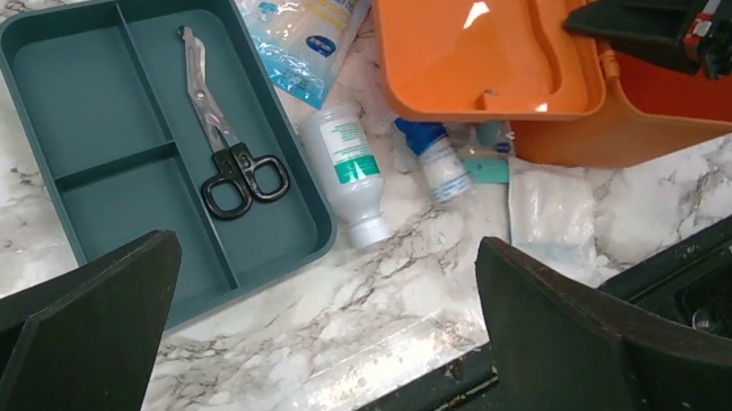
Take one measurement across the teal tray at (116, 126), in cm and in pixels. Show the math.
Physical span ≈ 21.8 cm
Opposite edges: (96, 0), (233, 300)
Span in pixels = sqrt((233 - 96)^2 + (300 - 0)^2) = 330 px
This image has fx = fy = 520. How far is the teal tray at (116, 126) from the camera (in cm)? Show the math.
Depth = focal length * physical span / span in pixels = 520 * 21.8 / 330 = 34.4 cm
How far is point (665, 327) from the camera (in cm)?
8.1
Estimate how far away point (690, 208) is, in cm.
52.9
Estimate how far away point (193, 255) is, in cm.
33.8
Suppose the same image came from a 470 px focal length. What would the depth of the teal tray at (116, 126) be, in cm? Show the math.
Depth = focal length * physical span / span in pixels = 470 * 21.8 / 330 = 31.0 cm
